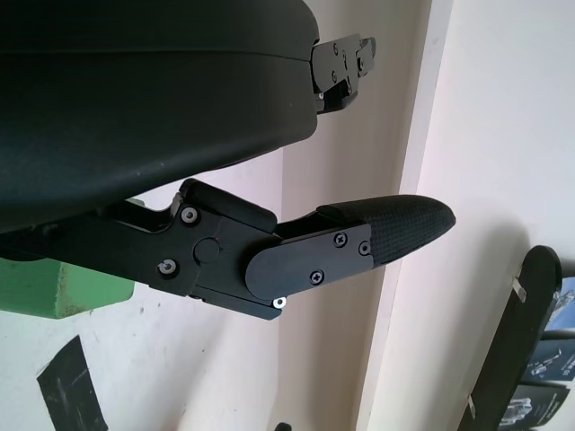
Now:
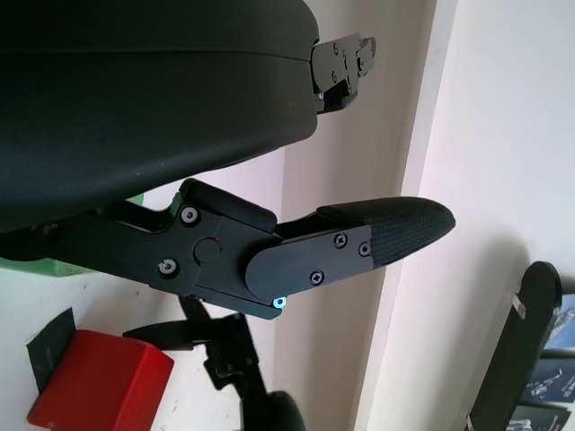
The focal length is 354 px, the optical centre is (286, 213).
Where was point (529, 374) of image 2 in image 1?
[529, 356]
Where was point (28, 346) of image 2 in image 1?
[38, 379]
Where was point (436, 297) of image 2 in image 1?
[437, 284]
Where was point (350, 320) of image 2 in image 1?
[353, 308]
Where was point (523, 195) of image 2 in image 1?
[523, 180]
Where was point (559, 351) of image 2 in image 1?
[558, 332]
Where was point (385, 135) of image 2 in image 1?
[383, 124]
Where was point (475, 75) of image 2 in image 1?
[473, 61]
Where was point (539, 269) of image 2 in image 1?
[539, 253]
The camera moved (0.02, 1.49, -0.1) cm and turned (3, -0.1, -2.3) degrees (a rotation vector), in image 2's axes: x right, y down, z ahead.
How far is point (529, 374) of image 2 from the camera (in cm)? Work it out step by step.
Match in image 1: (529, 356)
Lens distortion: small
With the camera's turn undone = (529, 356) rotated by (-3, 0.1, 2.3) degrees = (529, 388)
Shift in y = 388 - 374 = 14 px
Pixels from centre = 388 - 213 = 175 px
Depth = (focal length · move down - pixels from centre · move ahead) / shift = (354 · 1.49 - 175 · (-0.1)) / 14 = (527.46 - (-17.5)) / 14 = 544.96 / 14 = 38.9 cm
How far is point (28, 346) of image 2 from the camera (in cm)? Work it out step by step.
Match in image 1: (38, 379)
Lens distortion: small
With the camera's turn undone = (38, 379) rotated by (-3, 0.1, 2.3) degrees = (26, 392)
Shift in y = 392 - 346 = 46 px
Pixels from centre = 392 - 213 = 179 px
Depth = (focal length · move down - pixels from centre · move ahead) / shift = (354 · 1.49 - 179 · (-0.1)) / 46 = (527.46 - (-17.9)) / 46 = 545.36 / 46 = 11.9 cm
